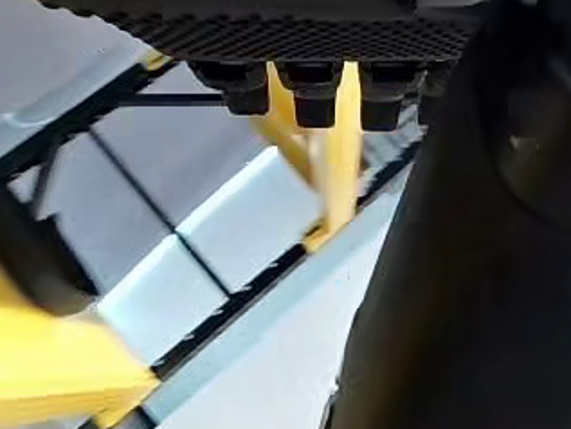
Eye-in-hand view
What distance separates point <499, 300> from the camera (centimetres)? Approximately 5.9 cm
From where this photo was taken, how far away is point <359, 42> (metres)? Approximately 0.075 m
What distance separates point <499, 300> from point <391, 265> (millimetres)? Approximately 15 mm
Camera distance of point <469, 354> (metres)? Approximately 0.063 m
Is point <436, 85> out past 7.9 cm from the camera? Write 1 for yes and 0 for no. 1
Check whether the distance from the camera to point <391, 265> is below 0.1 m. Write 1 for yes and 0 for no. 1
